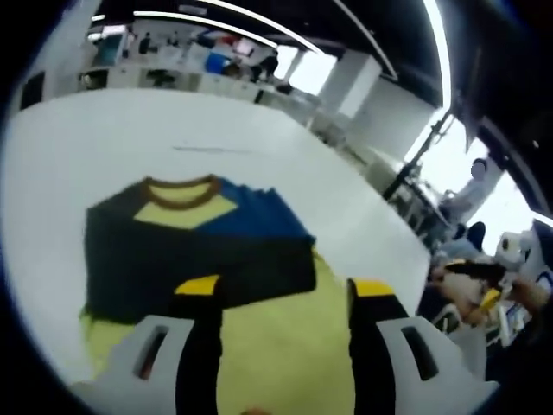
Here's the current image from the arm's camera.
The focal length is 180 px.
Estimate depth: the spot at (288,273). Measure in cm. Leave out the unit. 24.4
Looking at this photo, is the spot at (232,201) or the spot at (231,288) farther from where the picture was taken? spot at (232,201)
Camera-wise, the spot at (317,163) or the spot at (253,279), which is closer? spot at (253,279)
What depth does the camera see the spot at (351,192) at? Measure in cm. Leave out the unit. 59.0
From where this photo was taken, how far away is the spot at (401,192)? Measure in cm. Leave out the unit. 218.8
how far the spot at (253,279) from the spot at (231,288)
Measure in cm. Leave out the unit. 3.3
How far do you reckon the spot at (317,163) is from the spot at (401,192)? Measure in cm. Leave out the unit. 217.4
